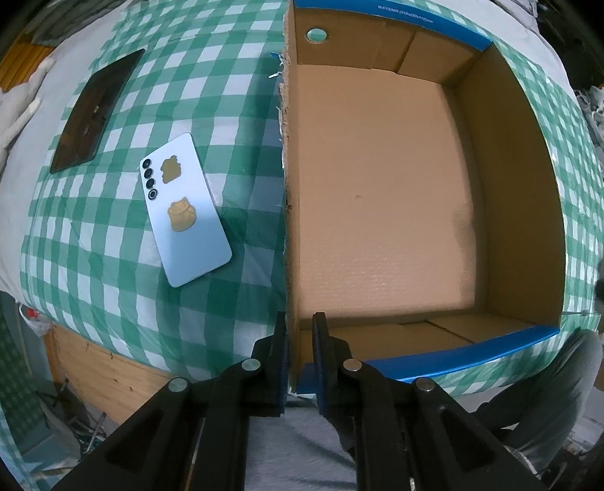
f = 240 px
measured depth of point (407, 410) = 2 inches.
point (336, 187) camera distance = 9 inches.
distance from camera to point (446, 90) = 9 inches.
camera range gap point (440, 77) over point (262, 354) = 5 inches.
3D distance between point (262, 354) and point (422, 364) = 3 inches.
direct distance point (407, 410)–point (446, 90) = 14 inches.
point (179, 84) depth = 9 inches.
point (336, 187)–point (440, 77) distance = 9 inches.
